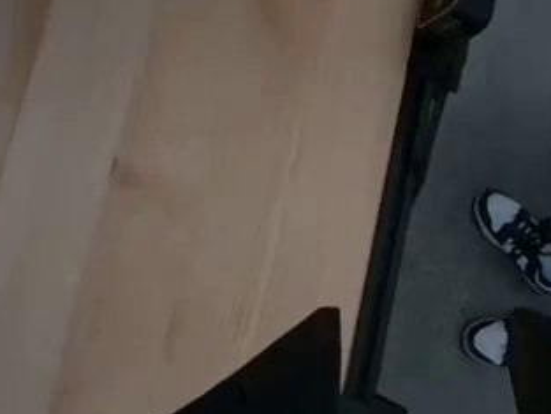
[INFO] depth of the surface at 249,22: 34.2cm.
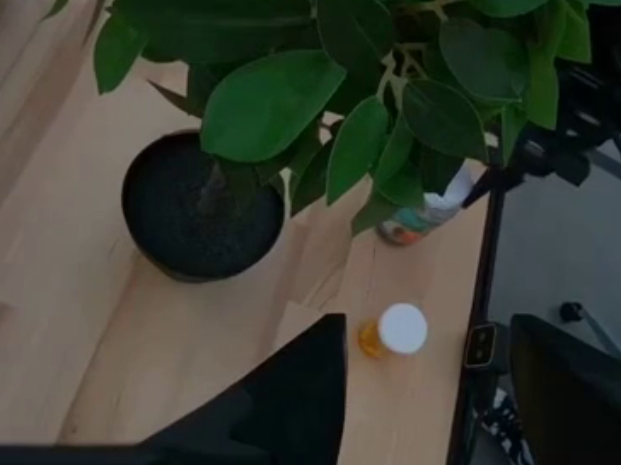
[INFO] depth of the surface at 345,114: 16.6cm.
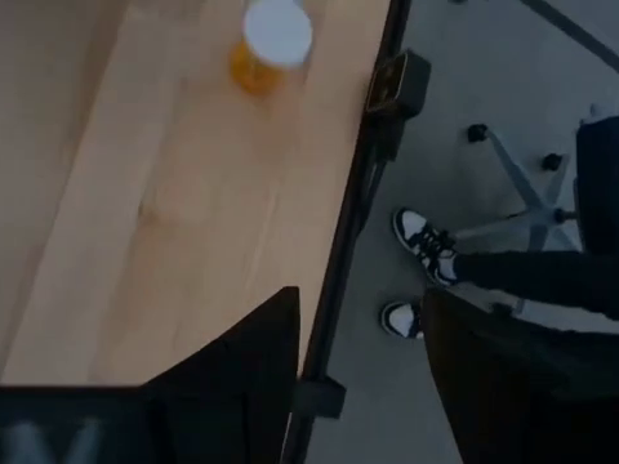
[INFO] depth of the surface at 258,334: 7.6cm.
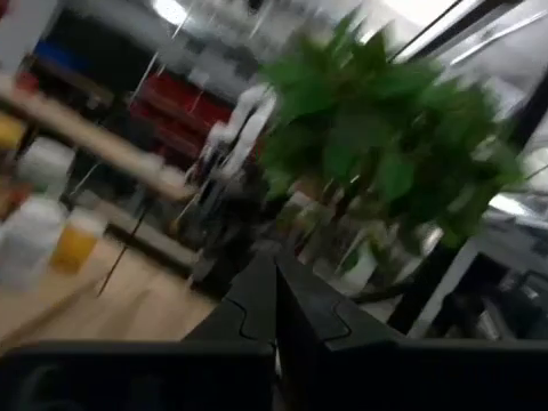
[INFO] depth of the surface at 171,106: 445.6cm.
